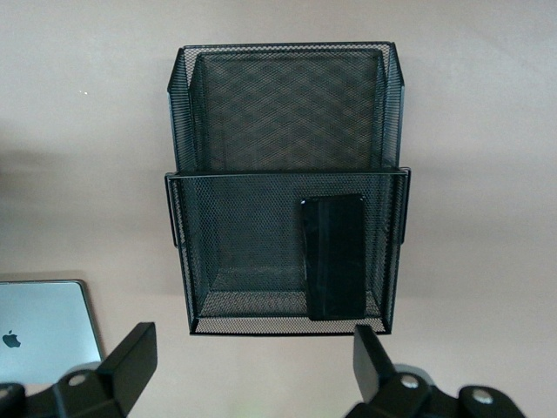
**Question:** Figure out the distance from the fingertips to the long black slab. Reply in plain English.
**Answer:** It measures 23.6 centimeters.

